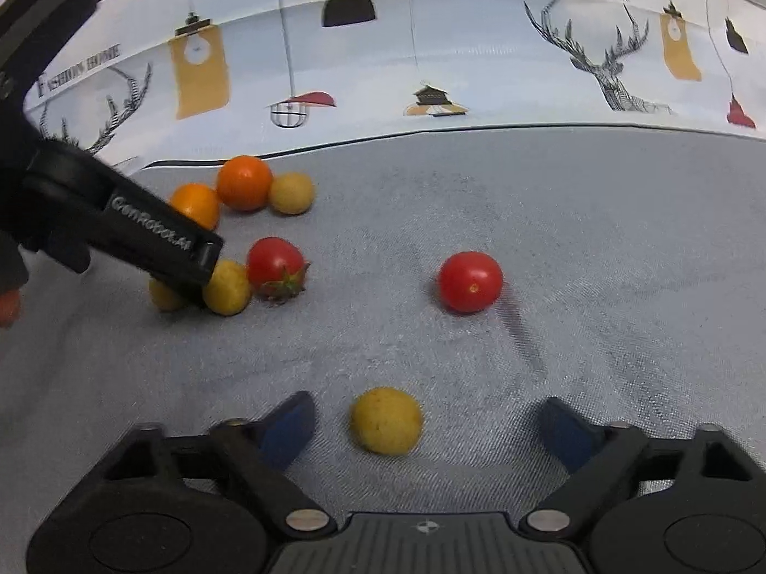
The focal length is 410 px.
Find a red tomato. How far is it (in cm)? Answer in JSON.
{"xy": [471, 277], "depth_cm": 18.4}
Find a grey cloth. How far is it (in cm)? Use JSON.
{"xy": [686, 279], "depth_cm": 21.1}
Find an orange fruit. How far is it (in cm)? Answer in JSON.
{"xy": [243, 178], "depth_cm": 22.5}
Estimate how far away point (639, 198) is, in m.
0.267
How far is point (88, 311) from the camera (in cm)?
18.3
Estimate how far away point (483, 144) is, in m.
0.306
